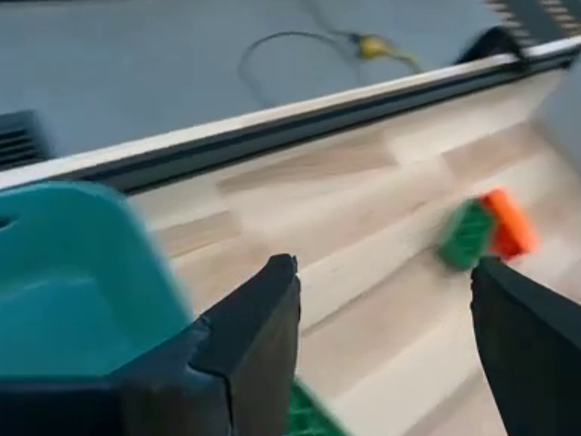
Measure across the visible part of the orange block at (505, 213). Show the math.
Physical span ≈ 6.1 cm
Endpoints: (497, 189), (519, 253)
Apparent span = √((519 − 497)² + (253 − 189)²) = 68 px
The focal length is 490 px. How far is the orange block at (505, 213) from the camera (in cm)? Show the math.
Distance from the camera = focal length × physical span ÷ apparent span = 490 × 6.1 ÷ 68 = 44.0 cm
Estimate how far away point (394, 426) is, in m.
0.329
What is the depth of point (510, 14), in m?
2.620
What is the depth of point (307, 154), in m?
0.417
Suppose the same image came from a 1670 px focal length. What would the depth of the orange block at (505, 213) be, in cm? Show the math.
Distance from the camera = focal length × physical span ÷ apparent span = 1670 × 6.1 ÷ 68 = 149.8 cm
